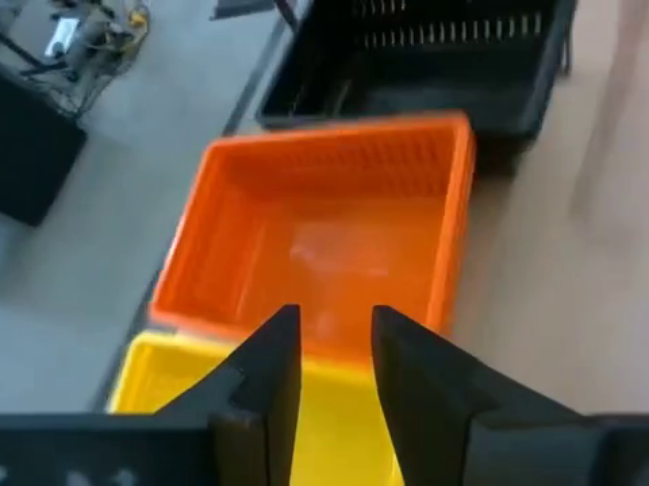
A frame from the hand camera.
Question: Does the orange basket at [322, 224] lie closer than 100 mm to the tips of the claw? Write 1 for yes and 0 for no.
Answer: 0

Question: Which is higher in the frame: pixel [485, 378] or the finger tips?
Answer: In the frame, the finger tips appear higher than pixel [485, 378].

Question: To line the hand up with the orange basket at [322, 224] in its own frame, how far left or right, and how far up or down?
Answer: Move the gripper 0.8 cm right and 4.2 cm down.

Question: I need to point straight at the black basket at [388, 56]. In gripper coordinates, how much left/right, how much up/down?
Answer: To center the black basket at [388, 56] on the tool axis, the gripper moves 6.8 cm right and 8.3 cm up.

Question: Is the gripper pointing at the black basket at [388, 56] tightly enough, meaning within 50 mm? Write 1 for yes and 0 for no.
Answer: 0

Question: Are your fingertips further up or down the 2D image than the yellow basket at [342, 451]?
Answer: The fingertips are further up in the 2D image.

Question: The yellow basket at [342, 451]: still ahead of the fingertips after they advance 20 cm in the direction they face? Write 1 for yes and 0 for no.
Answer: 0

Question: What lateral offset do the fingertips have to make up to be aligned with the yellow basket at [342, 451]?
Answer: Best guess: 1.7 cm right.

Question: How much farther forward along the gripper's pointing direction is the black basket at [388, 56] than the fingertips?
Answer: Close to 31.8 cm.

